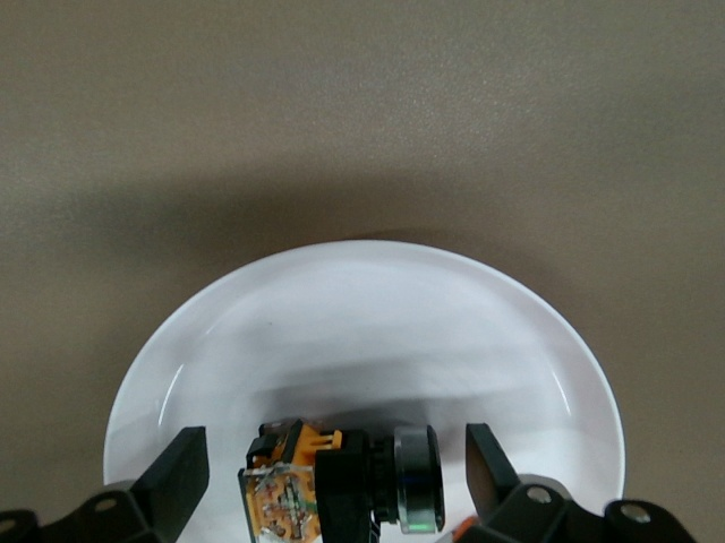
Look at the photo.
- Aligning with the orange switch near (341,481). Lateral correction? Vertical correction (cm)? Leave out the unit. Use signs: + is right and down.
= (0.3, 0.8)
